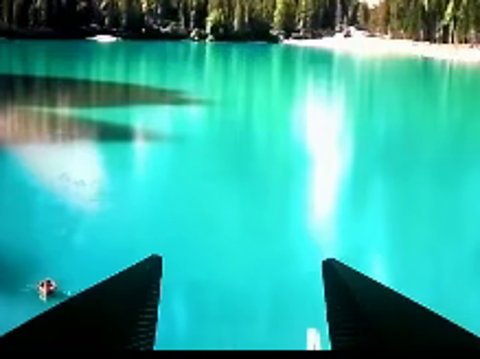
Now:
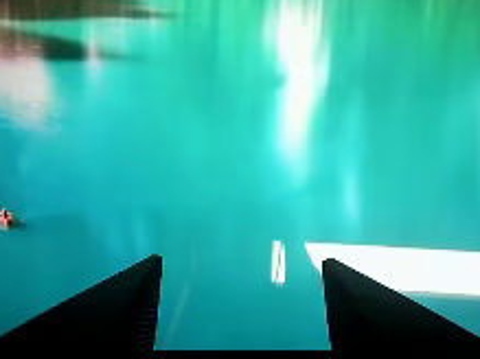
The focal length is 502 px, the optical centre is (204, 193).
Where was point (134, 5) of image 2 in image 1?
[178, 94]
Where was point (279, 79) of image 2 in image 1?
[304, 157]
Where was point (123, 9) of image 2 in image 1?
[168, 98]
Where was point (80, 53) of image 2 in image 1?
[128, 136]
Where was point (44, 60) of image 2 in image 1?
[97, 142]
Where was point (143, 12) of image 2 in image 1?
[185, 99]
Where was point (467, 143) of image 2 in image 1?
out of view
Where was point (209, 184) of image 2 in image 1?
[242, 252]
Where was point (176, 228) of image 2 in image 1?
[212, 293]
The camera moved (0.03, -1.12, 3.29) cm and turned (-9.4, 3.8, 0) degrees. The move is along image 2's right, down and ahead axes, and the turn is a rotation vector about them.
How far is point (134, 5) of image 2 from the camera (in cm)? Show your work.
Match in image 1: (178, 94)
Lens distortion: small
With the camera's turn undone = (178, 94) rotated by (9.4, -3.8, 0) degrees = (142, 4)
Shift in x = 142 - 134 = 8 px, too small to triangulate
Depth by eye ≈ 30.1 cm
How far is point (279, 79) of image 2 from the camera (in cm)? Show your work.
Match in image 1: (304, 157)
Lens distortion: small
With the camera's turn undone = (304, 157) rotated by (9.4, -3.8, 0) degrees = (272, 73)
Shift in x = 272 - 279 = -7 px, too small to triangulate
Depth by eye ≈ 30.9 cm
